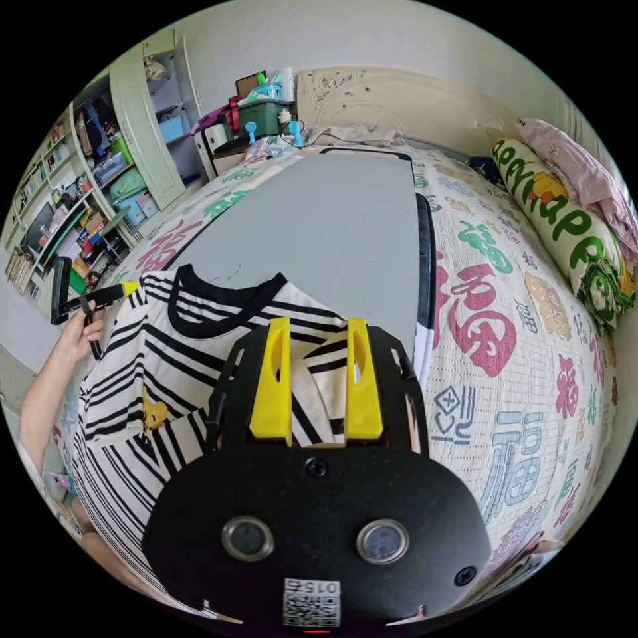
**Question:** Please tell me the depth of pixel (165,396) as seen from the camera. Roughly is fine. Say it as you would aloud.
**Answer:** one hundred seventy-nine millimetres

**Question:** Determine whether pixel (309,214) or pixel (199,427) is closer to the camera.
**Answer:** pixel (199,427)

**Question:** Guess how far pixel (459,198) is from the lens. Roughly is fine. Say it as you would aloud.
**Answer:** four hundred two millimetres

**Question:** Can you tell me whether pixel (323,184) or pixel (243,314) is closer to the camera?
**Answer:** pixel (243,314)

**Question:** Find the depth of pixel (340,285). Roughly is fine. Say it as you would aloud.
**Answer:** two hundred thirty-eight millimetres

